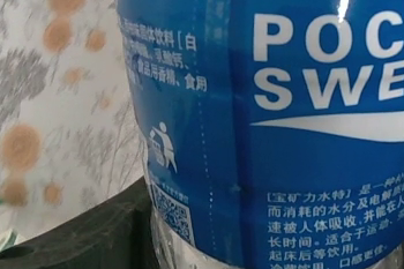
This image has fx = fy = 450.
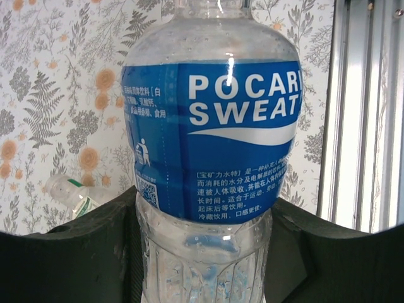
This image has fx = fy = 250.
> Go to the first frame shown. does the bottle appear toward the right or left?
right
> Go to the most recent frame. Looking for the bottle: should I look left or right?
left
